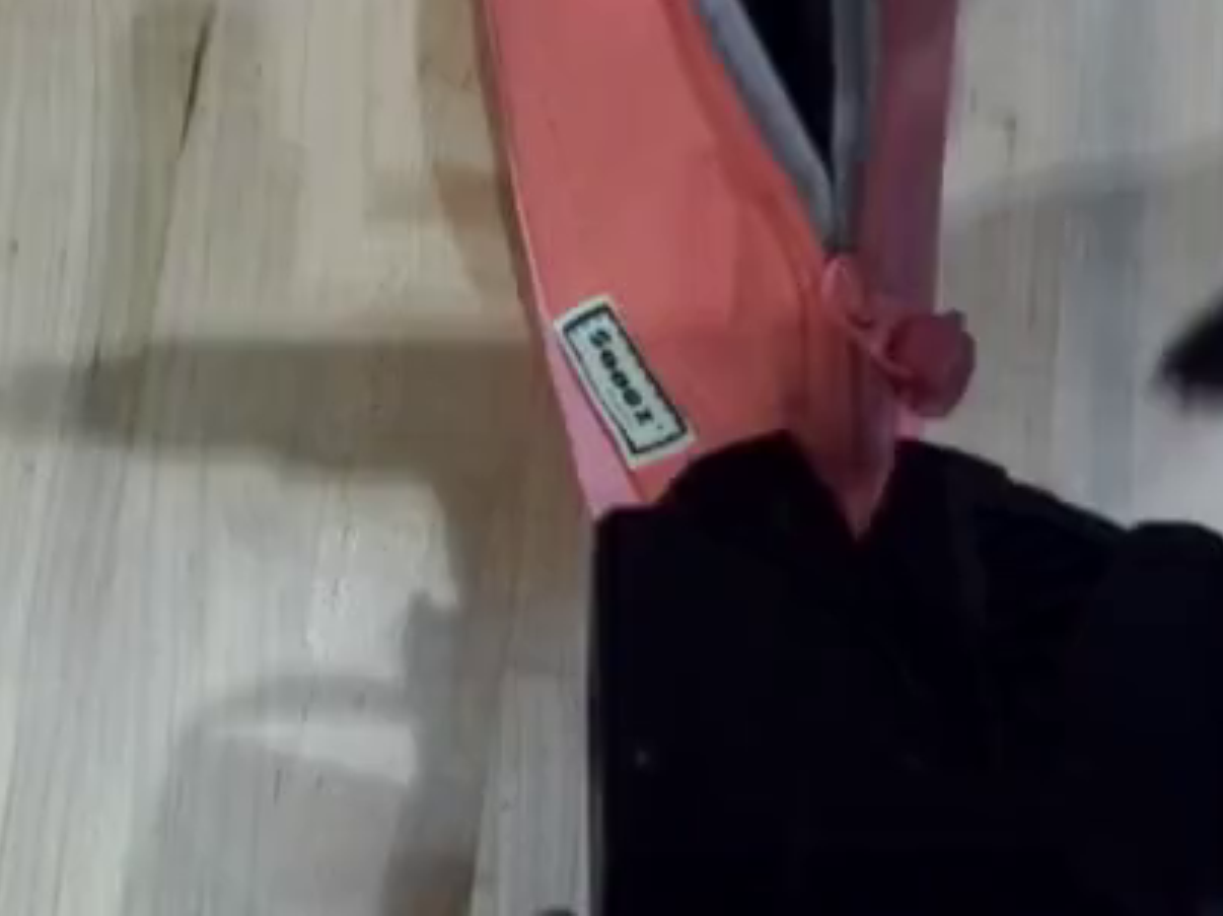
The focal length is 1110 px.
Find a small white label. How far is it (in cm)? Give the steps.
Location: (634, 409)
Edges: (581, 309), (664, 457)
Size in the image = √((664 - 581)² + (457 - 309)²) = 170 px
Real size ≈ 3.2 cm
Distance from the camera = focal length · real size / size in the image = 1110 · 3.2 / 170 = 20.9 cm
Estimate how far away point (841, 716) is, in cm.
12.7
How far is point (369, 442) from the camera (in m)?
0.27
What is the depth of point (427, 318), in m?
0.27
